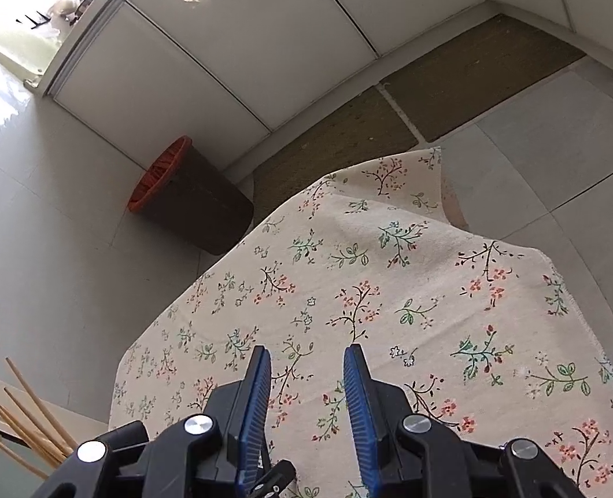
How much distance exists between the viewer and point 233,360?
35.7 centimetres

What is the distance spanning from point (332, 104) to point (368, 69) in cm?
15.7

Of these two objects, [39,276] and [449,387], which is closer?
[449,387]

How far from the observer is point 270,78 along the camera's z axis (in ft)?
3.075

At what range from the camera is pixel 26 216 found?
647 mm

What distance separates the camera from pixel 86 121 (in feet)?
3.045

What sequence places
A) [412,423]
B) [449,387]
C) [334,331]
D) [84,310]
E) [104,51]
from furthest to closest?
[104,51] > [84,310] > [334,331] > [449,387] > [412,423]

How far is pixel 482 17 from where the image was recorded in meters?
0.812

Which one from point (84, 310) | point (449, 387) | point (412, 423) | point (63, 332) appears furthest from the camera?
point (84, 310)

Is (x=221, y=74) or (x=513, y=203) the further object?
(x=221, y=74)

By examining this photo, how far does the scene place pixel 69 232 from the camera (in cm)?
74.4

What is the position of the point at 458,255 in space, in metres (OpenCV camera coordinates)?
(0.119, 0.004, 0.262)

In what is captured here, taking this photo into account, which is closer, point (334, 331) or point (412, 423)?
point (412, 423)

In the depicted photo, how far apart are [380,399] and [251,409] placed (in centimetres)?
3.4

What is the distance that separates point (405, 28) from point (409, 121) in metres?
0.317

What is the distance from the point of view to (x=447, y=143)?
0.702m

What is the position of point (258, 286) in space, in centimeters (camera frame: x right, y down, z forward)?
(-5.3, 4.0, 38.6)

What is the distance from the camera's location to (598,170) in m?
0.438

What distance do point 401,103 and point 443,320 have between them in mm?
789

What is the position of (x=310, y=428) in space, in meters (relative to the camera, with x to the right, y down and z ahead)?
(0.003, 0.142, 0.259)

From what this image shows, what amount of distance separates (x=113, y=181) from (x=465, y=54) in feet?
3.537

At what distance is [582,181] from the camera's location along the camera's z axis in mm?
454

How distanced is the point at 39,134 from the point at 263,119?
679 mm
